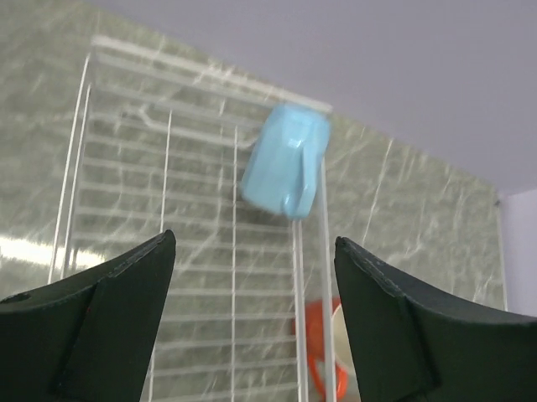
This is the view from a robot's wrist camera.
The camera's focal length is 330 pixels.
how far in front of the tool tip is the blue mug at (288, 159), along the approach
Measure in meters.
Only counting the approach direction, the blue mug at (288, 159) is forward of the fingertip plane by 0.172 meters.

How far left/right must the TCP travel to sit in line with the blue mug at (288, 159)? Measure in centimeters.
The arm's lateral step to align the jaws with the blue mug at (288, 159) is 2.5 centimeters to the right.

